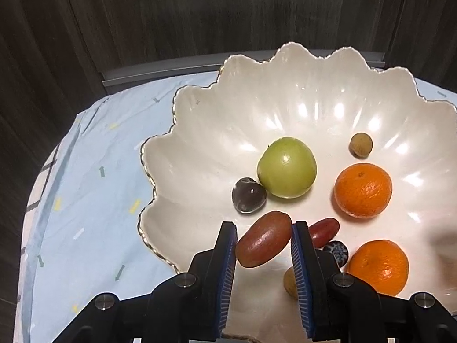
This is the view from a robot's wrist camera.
If this were one lens of a stereo pair, which would show the larger disparity between left and right images: the reddish-brown oblong fruit located at 262,244 or the dark grape located at 248,194?
the reddish-brown oblong fruit
To move the white scalloped bowl located at 354,99 toward the middle of the image, do I slide it left or right?
left
Stretching a string straight from the camera to each, which of the red date located at 323,230 or the reddish-brown oblong fruit located at 262,244 needs more string?
the red date
